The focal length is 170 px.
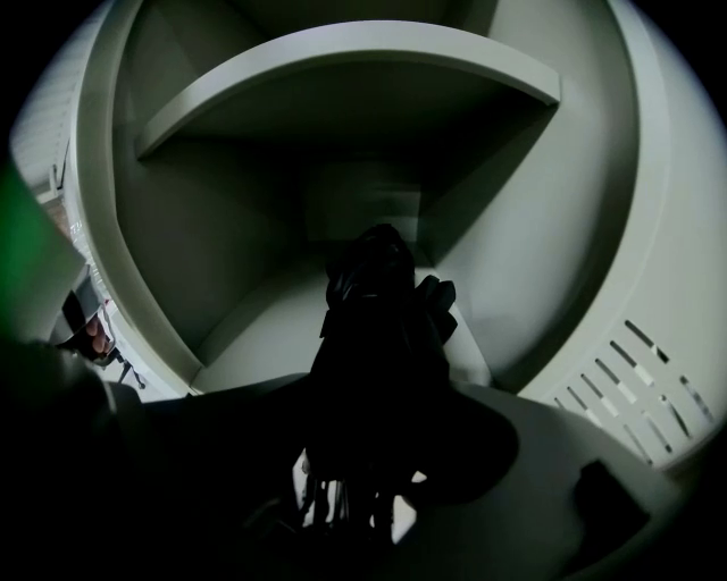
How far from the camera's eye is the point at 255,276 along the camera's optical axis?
23.2cm

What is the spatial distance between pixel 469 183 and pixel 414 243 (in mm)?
261

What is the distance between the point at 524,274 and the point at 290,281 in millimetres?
277

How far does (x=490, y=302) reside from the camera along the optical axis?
131mm

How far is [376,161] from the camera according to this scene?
1.090ft

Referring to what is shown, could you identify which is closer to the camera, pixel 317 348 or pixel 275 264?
pixel 317 348

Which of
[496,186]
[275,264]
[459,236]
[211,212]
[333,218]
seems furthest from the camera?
[333,218]

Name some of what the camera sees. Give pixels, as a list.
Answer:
- dark folded umbrella (381, 342)
- shelf (341, 62)

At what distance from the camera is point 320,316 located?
0.188 metres

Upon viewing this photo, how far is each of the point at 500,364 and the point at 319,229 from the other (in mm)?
442

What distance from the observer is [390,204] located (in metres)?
0.382

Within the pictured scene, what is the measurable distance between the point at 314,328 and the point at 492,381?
0.566ft

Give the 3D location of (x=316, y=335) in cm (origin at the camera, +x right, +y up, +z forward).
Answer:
(-4.8, -4.6, 16.3)

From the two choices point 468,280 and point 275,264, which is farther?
point 275,264

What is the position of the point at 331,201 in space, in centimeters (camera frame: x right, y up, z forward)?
(-8.2, 21.3, 38.4)

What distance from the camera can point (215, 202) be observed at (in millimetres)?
142

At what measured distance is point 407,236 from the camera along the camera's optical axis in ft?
1.370

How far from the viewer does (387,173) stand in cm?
34.4
